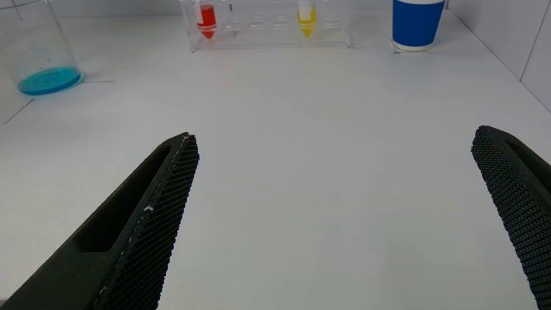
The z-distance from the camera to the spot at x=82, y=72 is 20.3 inches.
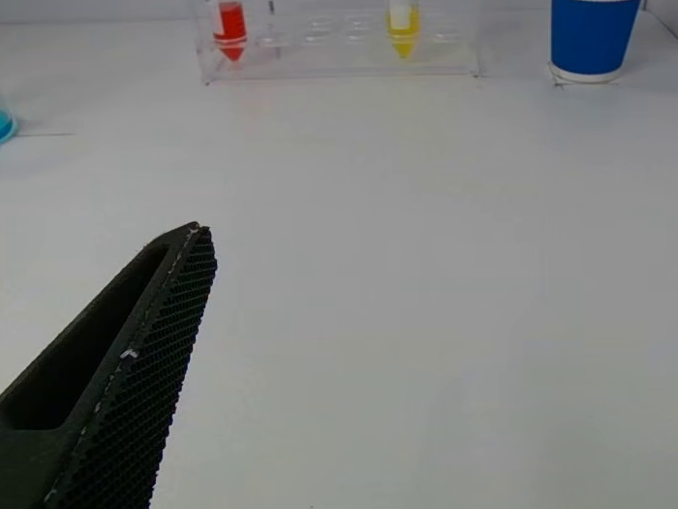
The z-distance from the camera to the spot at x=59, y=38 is 26.7 inches.
